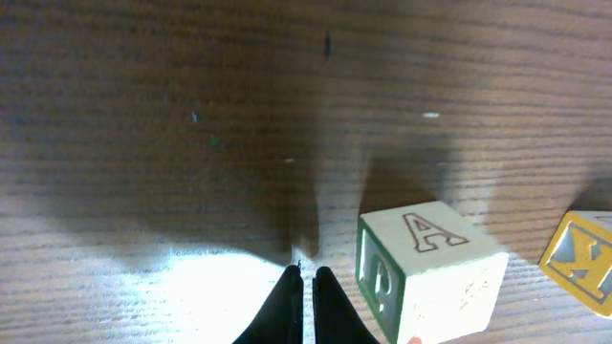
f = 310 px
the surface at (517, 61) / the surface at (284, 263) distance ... 9.7 cm
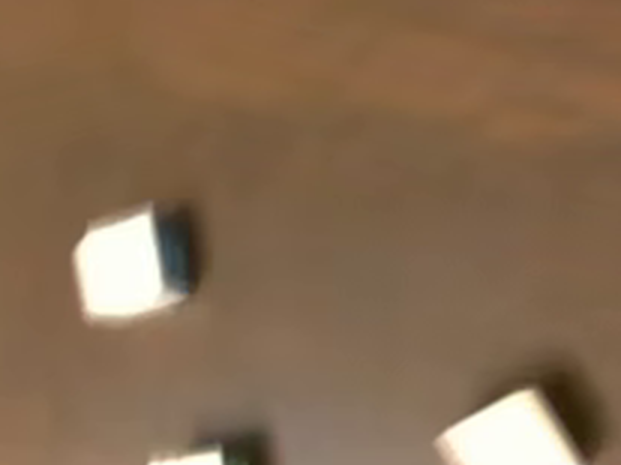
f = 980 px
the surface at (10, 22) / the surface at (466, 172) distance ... 22.5 cm
